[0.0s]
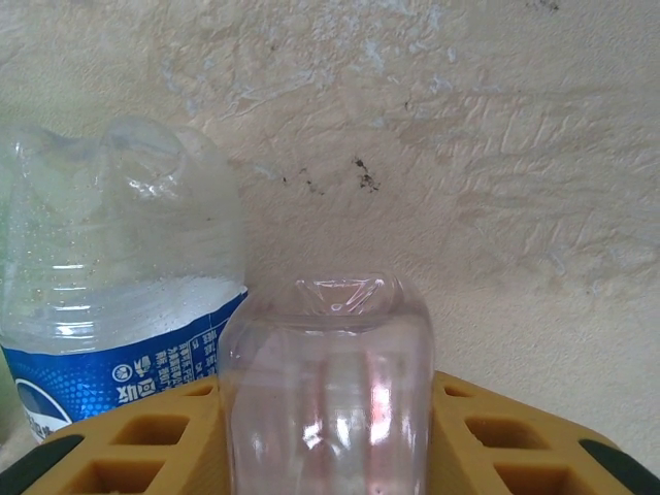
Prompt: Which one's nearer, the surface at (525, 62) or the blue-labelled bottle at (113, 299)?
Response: In the comparison between the surface at (525, 62) and the blue-labelled bottle at (113, 299), the closer to the camera is the blue-labelled bottle at (113, 299).

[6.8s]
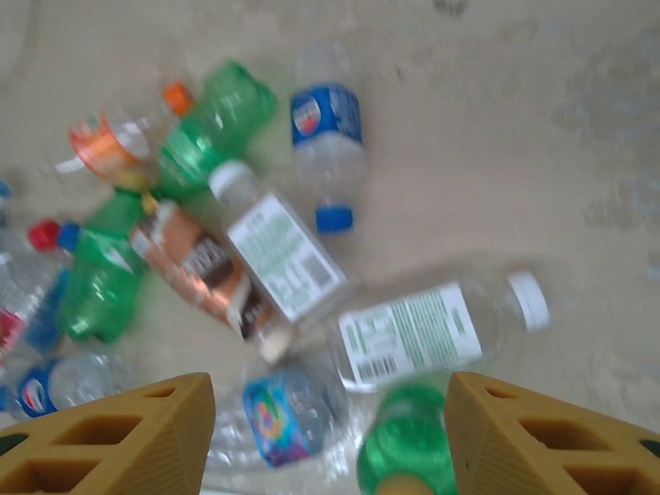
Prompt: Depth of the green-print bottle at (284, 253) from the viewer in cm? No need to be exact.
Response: From the viewpoint of this photo, the green-print bottle at (284, 253) is 33 centimetres away.

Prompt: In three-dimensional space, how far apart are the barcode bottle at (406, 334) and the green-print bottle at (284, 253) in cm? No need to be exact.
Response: The real-world distance between the barcode bottle at (406, 334) and the green-print bottle at (284, 253) is approximately 11 centimetres.

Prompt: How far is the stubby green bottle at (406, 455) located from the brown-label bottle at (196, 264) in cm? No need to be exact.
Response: From the stubby green bottle at (406, 455) to the brown-label bottle at (196, 264) it is 21 centimetres.

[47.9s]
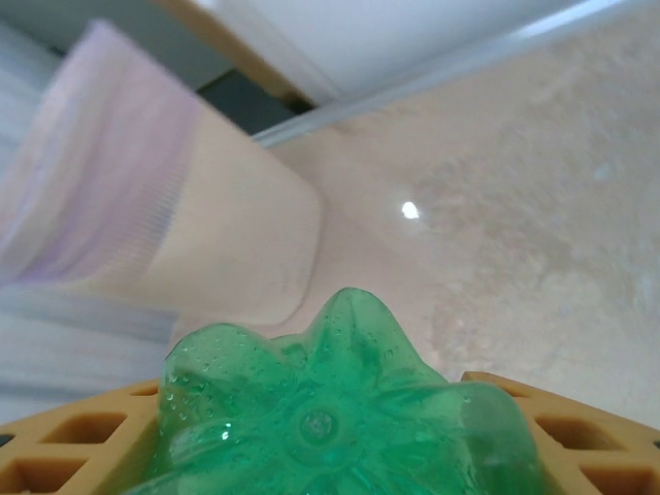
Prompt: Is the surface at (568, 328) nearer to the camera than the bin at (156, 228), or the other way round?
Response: In this photo, of the bin at (156, 228) and the surface at (568, 328), the one closer to the camera is the surface at (568, 328).

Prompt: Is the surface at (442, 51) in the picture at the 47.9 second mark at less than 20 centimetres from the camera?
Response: No.

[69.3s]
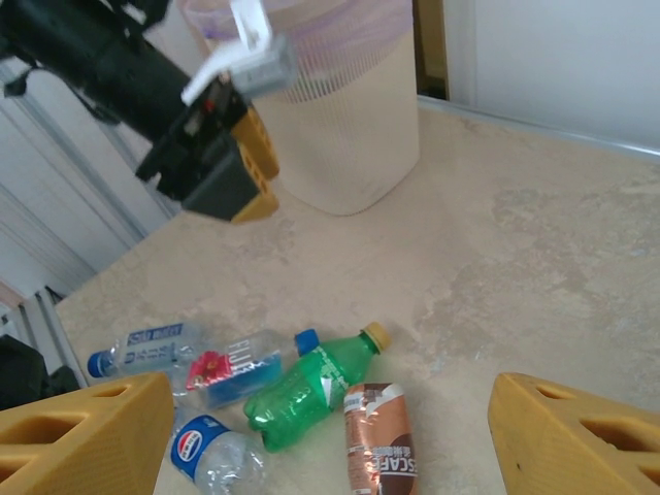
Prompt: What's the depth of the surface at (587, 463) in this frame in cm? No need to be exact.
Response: The depth of the surface at (587, 463) is 6 centimetres.

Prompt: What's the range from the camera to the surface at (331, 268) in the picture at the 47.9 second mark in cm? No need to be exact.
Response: The surface at (331, 268) in the picture at the 47.9 second mark appears at a camera distance of 49 centimetres.

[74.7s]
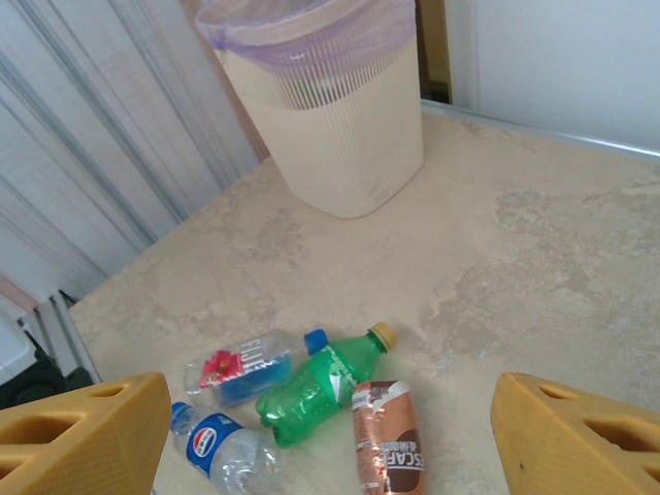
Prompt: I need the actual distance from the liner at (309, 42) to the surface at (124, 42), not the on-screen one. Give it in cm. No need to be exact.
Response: The actual distance between the liner at (309, 42) and the surface at (124, 42) is close to 40 centimetres.

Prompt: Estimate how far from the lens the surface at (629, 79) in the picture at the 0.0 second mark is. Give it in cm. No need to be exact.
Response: From where the picture was taken, the surface at (629, 79) in the picture at the 0.0 second mark is about 11 centimetres away.

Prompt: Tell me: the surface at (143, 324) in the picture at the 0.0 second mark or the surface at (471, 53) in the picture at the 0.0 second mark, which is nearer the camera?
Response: Looking at the surface at (143, 324) in the picture at the 0.0 second mark and the surface at (471, 53) in the picture at the 0.0 second mark, the camera sits closer to the surface at (143, 324) in the picture at the 0.0 second mark.

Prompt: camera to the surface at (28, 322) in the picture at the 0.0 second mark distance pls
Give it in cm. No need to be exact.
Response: From the lens, the surface at (28, 322) in the picture at the 0.0 second mark is about 8 centimetres away.

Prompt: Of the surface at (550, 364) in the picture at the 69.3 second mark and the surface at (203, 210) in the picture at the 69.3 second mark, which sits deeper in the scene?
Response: Of the surface at (550, 364) in the picture at the 69.3 second mark and the surface at (203, 210) in the picture at the 69.3 second mark, the more distant from the viewpoint is the surface at (550, 364) in the picture at the 69.3 second mark.

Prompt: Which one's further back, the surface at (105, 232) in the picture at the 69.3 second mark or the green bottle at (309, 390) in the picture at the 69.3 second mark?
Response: Comparing how far the surface at (105, 232) in the picture at the 69.3 second mark and the green bottle at (309, 390) in the picture at the 69.3 second mark are from the camera, the farther is the surface at (105, 232) in the picture at the 69.3 second mark.

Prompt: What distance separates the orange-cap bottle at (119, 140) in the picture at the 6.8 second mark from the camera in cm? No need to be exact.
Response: The estimated depth of the orange-cap bottle at (119, 140) in the picture at the 6.8 second mark from the camera is 37 centimetres.

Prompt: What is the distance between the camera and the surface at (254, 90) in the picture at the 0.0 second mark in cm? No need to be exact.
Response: From the lens, the surface at (254, 90) in the picture at the 0.0 second mark is about 13 centimetres away.

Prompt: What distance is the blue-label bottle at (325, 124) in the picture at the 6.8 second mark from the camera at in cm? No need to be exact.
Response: Seen from the camera, the blue-label bottle at (325, 124) in the picture at the 6.8 second mark lies at a depth of 32 centimetres.

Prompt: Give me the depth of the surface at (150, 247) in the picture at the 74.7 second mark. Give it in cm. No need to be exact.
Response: The surface at (150, 247) in the picture at the 74.7 second mark lies at roughly 74 centimetres from the camera.

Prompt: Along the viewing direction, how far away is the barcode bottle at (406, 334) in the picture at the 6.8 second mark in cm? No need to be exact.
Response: The photo places the barcode bottle at (406, 334) in the picture at the 6.8 second mark at a depth of 30 centimetres.

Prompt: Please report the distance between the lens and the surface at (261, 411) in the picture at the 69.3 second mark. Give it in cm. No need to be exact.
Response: The range from the camera to the surface at (261, 411) in the picture at the 69.3 second mark is 38 centimetres.

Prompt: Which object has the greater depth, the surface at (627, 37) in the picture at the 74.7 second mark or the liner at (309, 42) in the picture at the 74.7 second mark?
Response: Between the surface at (627, 37) in the picture at the 74.7 second mark and the liner at (309, 42) in the picture at the 74.7 second mark, the more distant from the lens is the surface at (627, 37) in the picture at the 74.7 second mark.

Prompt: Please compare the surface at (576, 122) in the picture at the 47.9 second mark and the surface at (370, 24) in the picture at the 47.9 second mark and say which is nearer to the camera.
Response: Depth-wise, of the surface at (576, 122) in the picture at the 47.9 second mark and the surface at (370, 24) in the picture at the 47.9 second mark, the nearer is the surface at (576, 122) in the picture at the 47.9 second mark.

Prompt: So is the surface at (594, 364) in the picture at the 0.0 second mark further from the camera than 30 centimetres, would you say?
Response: No.

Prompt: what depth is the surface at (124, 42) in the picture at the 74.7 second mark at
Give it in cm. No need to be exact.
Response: The surface at (124, 42) in the picture at the 74.7 second mark lies at roughly 65 centimetres from the camera.

